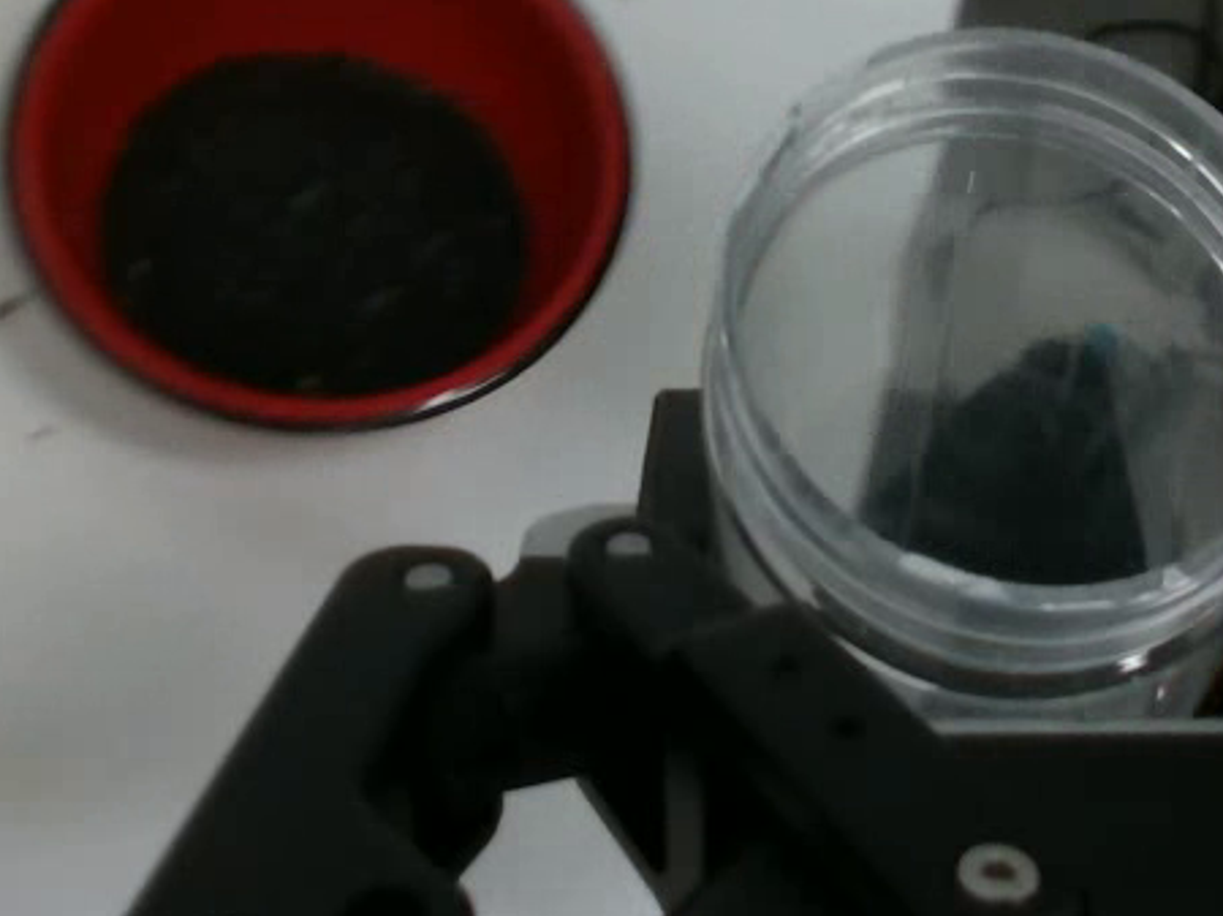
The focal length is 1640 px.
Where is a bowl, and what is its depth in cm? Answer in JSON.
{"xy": [319, 145], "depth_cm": 44.0}
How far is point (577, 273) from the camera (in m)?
0.41
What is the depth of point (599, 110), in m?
0.43
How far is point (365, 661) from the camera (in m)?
0.13
